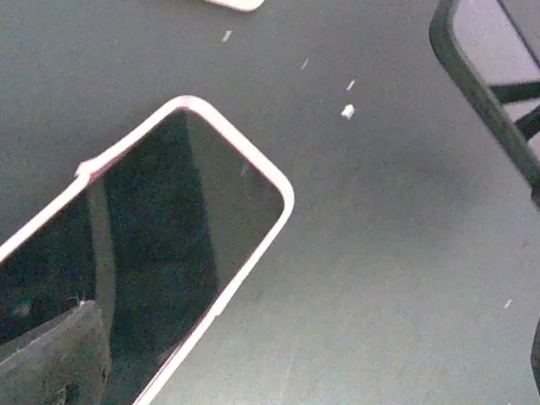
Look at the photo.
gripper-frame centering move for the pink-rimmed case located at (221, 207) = 4 centimeters left, 3 centimeters down
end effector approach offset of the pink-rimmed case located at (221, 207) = 11 centimeters
